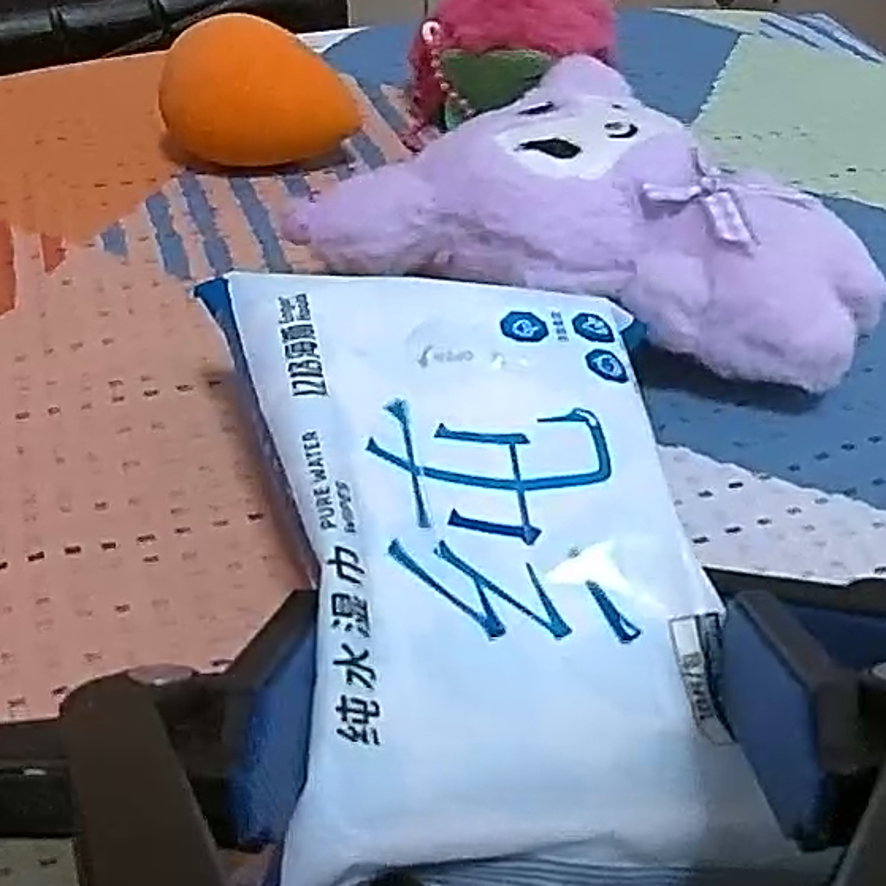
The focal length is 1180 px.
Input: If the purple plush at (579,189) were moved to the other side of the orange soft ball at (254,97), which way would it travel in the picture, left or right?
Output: Left.
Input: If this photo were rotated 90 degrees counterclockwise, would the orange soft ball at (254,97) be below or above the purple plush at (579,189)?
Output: Below.
